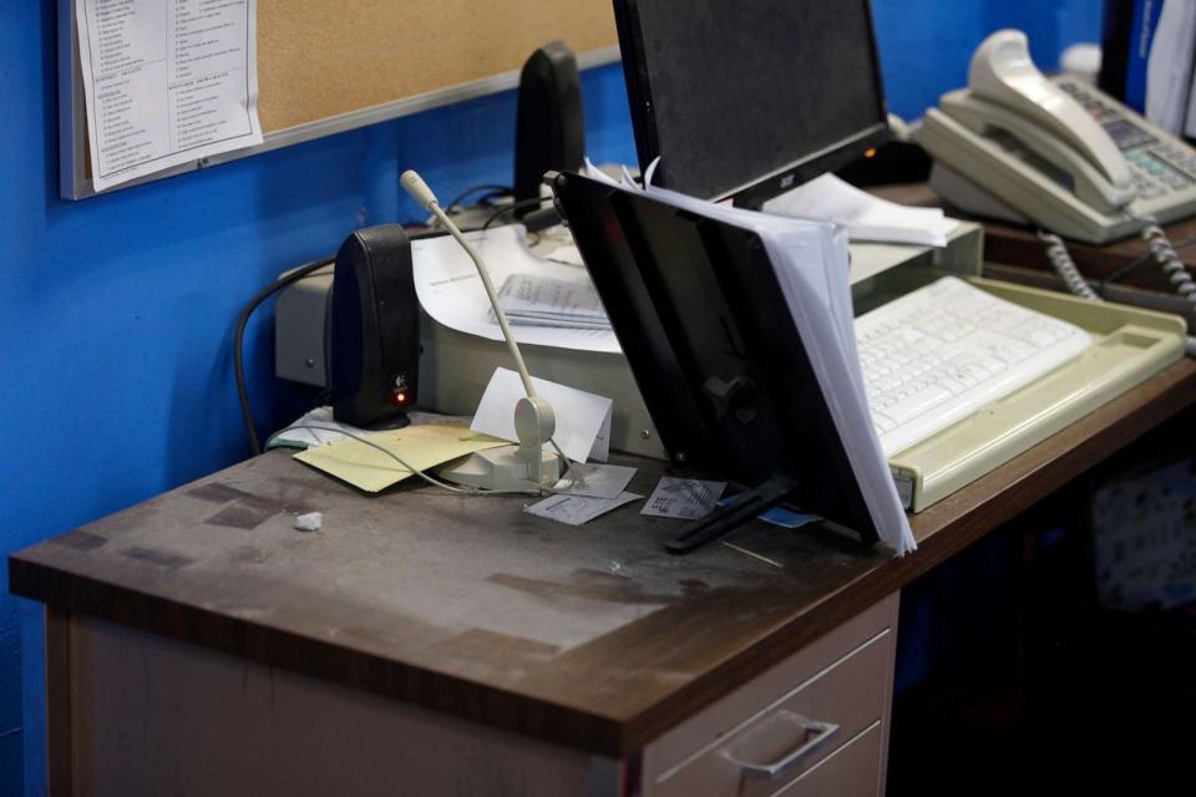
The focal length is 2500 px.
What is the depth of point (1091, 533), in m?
2.53
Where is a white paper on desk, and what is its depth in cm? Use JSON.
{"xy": [469, 294], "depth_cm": 206.0}
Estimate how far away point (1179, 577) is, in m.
2.49
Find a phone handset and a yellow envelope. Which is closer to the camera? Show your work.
Phone handset: at (1044, 105), depth: about 242.9 cm
Yellow envelope: at (403, 446), depth: about 195.6 cm
Compare the depths: 195.6 < 242.9
Closer: yellow envelope
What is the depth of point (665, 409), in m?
1.92
